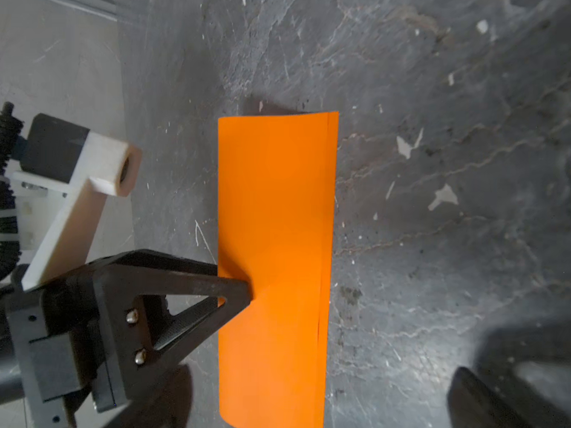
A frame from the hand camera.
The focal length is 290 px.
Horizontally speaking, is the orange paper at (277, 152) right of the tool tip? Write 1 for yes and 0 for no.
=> 0
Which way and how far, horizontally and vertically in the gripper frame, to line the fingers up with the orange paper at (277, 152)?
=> Left 2.4 cm / up 4.3 cm
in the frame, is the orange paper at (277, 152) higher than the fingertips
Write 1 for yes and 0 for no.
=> 1
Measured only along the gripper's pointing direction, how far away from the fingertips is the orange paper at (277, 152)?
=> Around 10.4 cm
